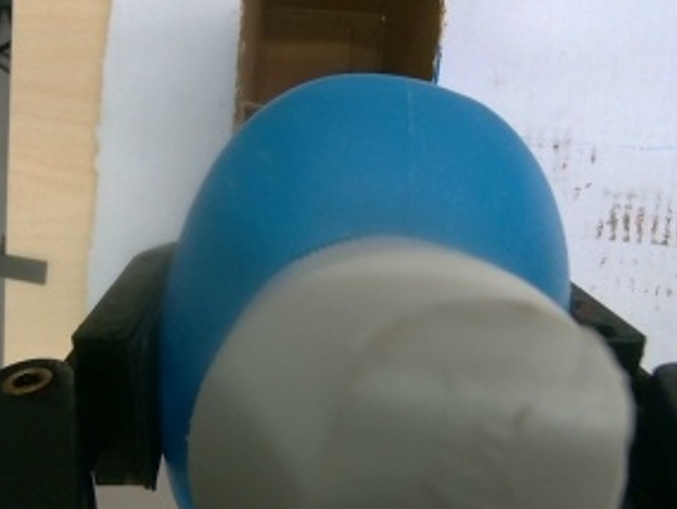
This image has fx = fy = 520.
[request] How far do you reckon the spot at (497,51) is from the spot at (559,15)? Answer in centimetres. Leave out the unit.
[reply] 5.5
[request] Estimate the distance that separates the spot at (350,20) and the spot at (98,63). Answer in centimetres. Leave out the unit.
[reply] 20.9
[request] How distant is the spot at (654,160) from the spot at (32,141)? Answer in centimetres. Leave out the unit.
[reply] 52.0
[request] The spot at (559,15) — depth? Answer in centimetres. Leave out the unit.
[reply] 42.3
